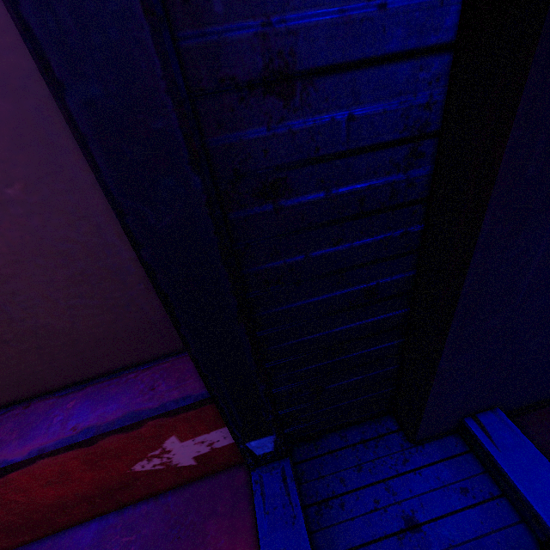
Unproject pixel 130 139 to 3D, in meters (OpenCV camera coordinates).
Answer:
(-0.52, -0.48, 0.98)

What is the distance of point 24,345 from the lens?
85.4 inches

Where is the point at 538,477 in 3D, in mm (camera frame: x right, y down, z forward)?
(2155, 1656, 2250)

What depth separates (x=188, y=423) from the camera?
2.32m

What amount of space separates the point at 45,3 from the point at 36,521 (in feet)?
12.4

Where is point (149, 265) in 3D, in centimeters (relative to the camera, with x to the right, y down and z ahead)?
(-57, -5, 126)

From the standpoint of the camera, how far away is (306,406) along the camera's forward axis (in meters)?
2.60

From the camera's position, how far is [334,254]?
1.72 meters

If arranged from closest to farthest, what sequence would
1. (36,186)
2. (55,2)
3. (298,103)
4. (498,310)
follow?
(55,2), (298,103), (36,186), (498,310)

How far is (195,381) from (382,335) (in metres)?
1.63

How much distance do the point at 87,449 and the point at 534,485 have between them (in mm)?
3579

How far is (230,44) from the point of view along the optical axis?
107 cm

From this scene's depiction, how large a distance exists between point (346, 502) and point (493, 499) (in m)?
1.24

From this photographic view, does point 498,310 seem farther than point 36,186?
Yes

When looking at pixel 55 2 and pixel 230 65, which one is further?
pixel 230 65

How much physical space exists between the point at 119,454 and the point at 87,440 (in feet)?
1.06

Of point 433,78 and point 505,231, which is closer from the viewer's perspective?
point 433,78

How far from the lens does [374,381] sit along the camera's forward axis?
2623mm

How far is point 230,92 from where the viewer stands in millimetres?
1148

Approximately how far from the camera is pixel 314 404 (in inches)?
103

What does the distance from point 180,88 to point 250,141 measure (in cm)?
39

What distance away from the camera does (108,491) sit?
2.55 metres

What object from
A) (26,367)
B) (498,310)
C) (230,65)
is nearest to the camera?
(230,65)
